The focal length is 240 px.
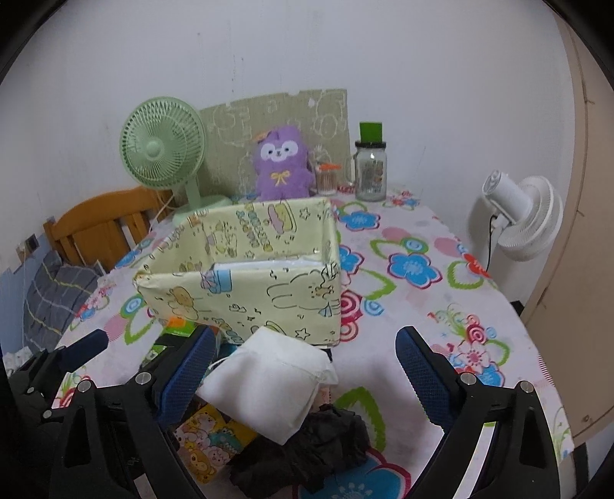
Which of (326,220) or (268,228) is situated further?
(268,228)

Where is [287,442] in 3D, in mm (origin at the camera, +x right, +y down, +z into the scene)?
(-11, 116, 120)

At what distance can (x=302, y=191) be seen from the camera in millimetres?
526

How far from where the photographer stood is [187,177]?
1.483ft

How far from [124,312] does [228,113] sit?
21.63 inches

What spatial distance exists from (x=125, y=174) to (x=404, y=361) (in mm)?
900

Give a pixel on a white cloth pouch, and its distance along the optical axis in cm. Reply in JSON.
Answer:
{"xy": [269, 388], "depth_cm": 14.2}

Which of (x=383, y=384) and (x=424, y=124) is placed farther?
(x=424, y=124)

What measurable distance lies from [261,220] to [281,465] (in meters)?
0.273

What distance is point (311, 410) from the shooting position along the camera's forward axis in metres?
0.158

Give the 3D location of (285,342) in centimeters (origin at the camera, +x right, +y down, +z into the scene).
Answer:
(-1.6, 6.5, 18.5)

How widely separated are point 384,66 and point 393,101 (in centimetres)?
10.7

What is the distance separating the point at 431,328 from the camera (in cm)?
22.3

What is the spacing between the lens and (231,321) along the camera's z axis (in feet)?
0.669

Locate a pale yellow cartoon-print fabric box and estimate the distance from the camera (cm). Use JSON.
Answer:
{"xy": [246, 296], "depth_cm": 18.4}

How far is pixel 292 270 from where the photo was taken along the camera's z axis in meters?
0.171

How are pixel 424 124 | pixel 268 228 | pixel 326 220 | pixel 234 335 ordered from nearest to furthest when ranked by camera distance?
pixel 234 335, pixel 326 220, pixel 268 228, pixel 424 124

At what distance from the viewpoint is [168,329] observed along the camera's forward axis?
18.2cm

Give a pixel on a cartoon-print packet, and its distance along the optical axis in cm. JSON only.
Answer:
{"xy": [207, 438], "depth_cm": 12.6}

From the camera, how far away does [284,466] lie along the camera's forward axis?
0.350 ft

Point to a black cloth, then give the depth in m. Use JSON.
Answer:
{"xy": [307, 449], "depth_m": 0.115}
